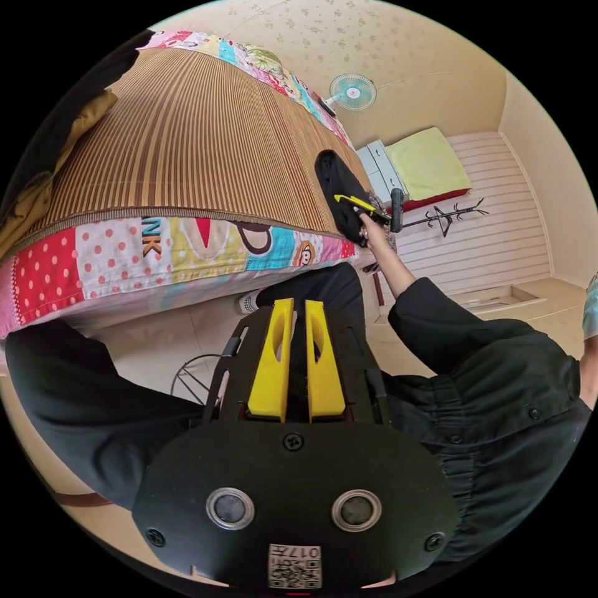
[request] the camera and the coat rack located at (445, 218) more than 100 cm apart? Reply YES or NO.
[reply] YES
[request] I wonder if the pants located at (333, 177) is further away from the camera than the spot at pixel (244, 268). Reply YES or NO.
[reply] YES
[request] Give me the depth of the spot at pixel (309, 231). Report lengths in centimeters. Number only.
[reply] 54.2
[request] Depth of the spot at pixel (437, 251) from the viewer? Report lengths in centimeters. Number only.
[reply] 246.3
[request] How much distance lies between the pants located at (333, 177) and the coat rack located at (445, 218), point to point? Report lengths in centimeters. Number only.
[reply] 289.0
